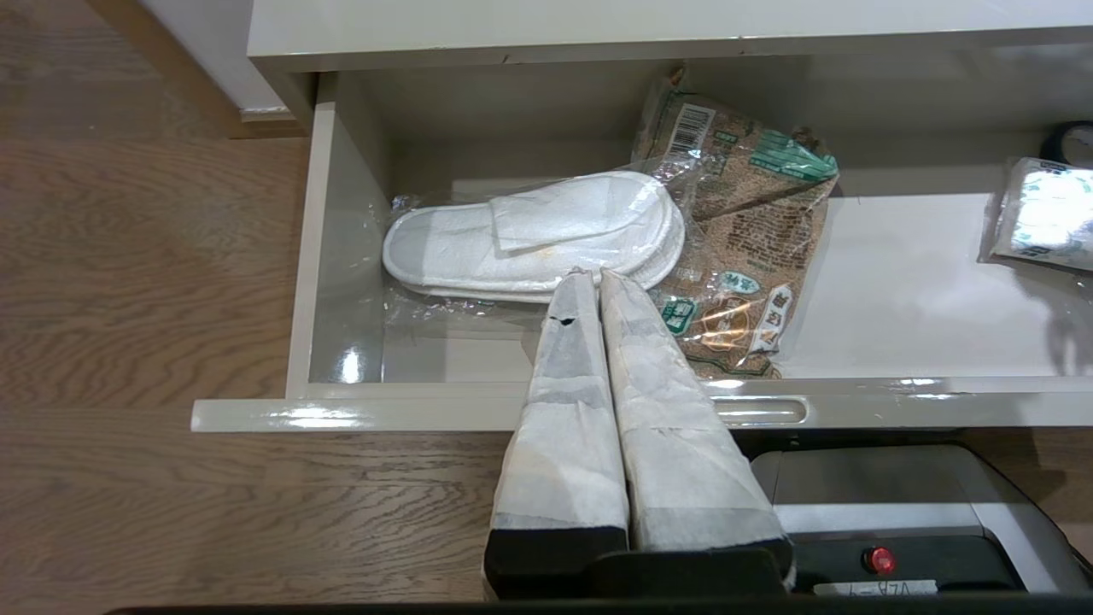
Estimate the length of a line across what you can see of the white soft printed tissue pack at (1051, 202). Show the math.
True size ~ 9.4 cm
Opposite edges: (1041, 261), (1059, 163)
Size in pixels = sqrt((1059 - 1041)**2 + (261 - 163)**2) = 100 px
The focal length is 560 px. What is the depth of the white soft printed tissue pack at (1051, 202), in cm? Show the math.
Depth = focal length * true size / size in pixels = 560 * 9.4 / 100 = 52.6 cm
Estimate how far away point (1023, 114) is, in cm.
52.0
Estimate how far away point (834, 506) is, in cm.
61.9
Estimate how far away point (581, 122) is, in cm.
54.3
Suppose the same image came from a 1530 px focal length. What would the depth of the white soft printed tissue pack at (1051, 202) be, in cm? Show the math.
Depth = focal length * true size / size in pixels = 1530 * 9.4 / 100 = 143.8 cm
